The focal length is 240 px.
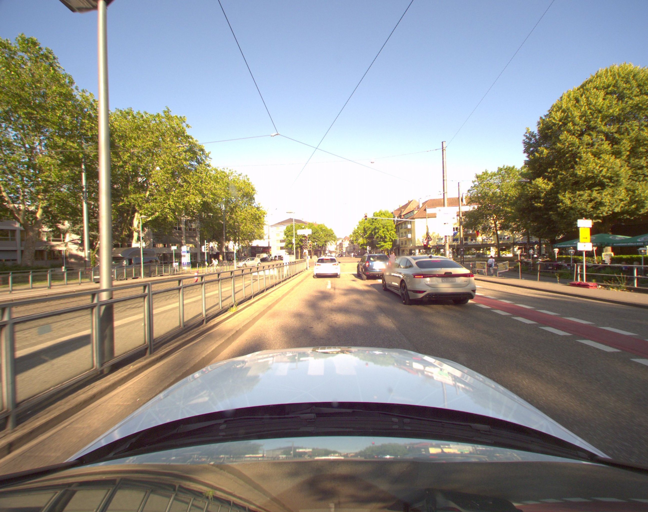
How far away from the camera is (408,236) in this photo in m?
70.2

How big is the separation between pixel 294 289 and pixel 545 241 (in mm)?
34523

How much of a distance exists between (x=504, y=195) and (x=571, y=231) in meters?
13.8

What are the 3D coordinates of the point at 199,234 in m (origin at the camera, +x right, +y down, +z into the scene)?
(-29.47, -4.48, 55.48)

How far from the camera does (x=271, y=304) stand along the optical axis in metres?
7.19

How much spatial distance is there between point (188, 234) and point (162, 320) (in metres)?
62.2

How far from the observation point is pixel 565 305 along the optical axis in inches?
275

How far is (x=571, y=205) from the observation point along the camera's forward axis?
21.5m

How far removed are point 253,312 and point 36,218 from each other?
110ft

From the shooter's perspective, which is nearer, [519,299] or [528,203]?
[519,299]

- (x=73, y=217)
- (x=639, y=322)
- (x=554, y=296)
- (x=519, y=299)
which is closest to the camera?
(x=639, y=322)

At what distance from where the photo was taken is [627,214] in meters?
20.7

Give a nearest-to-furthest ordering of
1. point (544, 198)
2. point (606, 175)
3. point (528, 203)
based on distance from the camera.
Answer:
point (606, 175), point (544, 198), point (528, 203)

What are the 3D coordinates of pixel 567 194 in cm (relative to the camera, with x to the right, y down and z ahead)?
(2140, -531, 2169)

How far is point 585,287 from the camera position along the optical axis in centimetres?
1008

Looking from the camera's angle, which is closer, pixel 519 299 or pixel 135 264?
pixel 519 299

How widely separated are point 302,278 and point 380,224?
203 ft

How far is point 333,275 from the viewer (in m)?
16.3

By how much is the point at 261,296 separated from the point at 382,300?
13.2 ft

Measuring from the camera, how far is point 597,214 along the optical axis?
799 inches

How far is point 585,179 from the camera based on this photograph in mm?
21284

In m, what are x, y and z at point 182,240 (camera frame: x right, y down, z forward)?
(-34.65, -3.32, 57.55)

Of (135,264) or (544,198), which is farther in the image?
(544,198)
